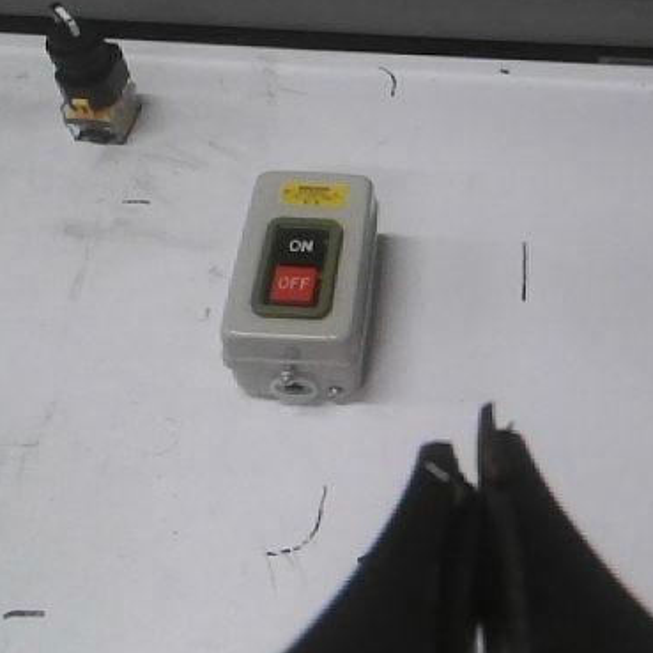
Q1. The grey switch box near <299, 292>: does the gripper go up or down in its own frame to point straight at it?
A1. Down.

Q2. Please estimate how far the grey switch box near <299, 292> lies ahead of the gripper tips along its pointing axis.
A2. ~9.3 inches.

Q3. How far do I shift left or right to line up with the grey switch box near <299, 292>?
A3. Left by 2.8 inches.

